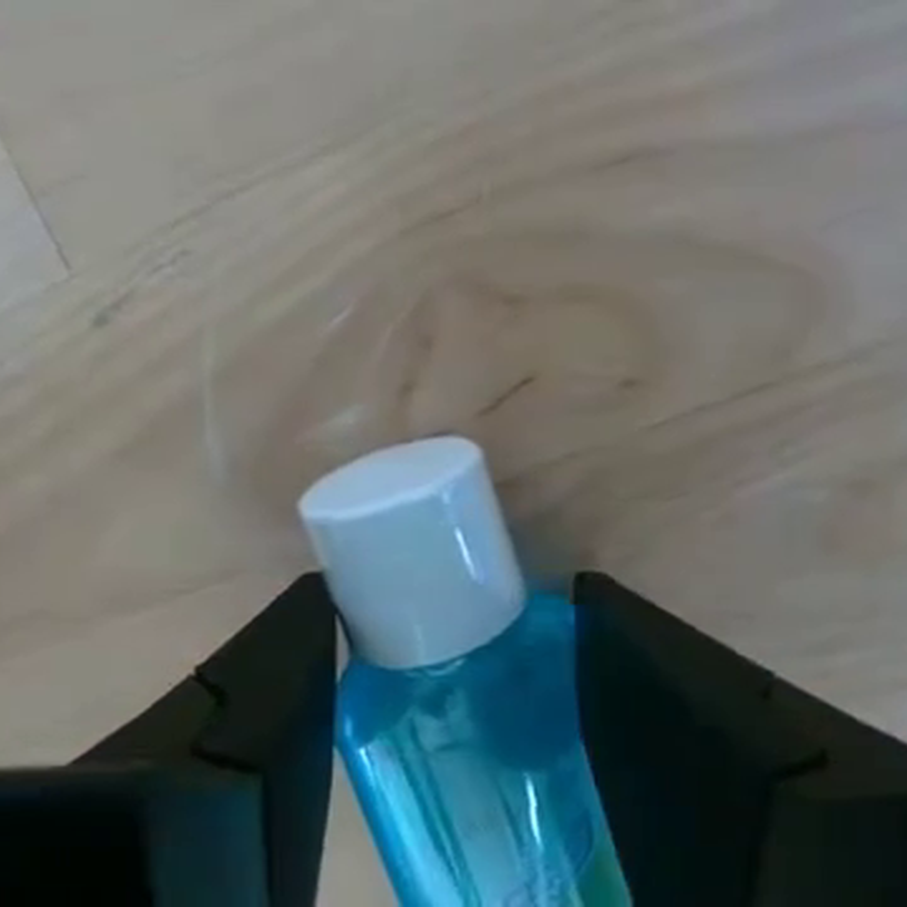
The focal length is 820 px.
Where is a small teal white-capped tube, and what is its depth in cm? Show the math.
Position in the image: (424, 633)
Endpoints: (380, 452), (449, 658)
Size in the image = sqrt((449 - 380)**2 + (658 - 452)**2) = 217 px
Real size ~ 2.6 cm
Depth = focal length * real size / size in the image = 820 * 2.6 / 217 = 9.8 cm
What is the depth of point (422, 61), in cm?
9.1
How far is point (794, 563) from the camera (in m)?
0.107
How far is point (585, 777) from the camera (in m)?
0.102
